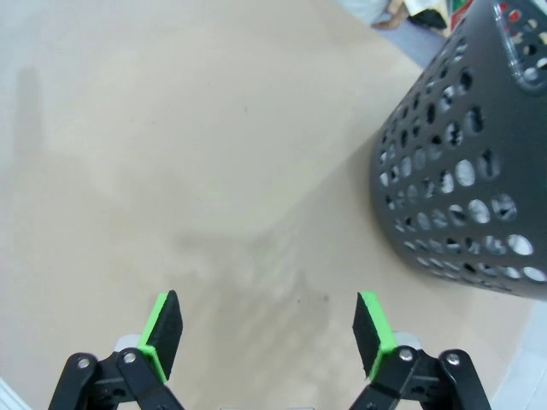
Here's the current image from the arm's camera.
Am I right that point (x=499, y=43) is closer to the camera than point (x=485, y=125), or not? Answer: yes
Pick the nearer of point (x=202, y=12) and point (x=514, y=155). Answer: point (x=514, y=155)
Depth check: is point (x=444, y=26) in front of point (x=60, y=131) from the camera's point of view? Answer: no
Find the distance between point (x=43, y=22) and the camera. (in millimeters) No need to be exact. Spell it out. Answer: two hundred fifty-five millimetres
I'm wondering how far point (x=60, y=131) is from point (x=43, y=22). (in millimeters) No need to be exact. Spell it out. Answer: one hundred eighty millimetres
Measure the straight-line distance from point (x=202, y=12) to point (x=444, y=26). (in millimeters) No need to be exact. Spell it out. Answer: one thousand nine hundred millimetres
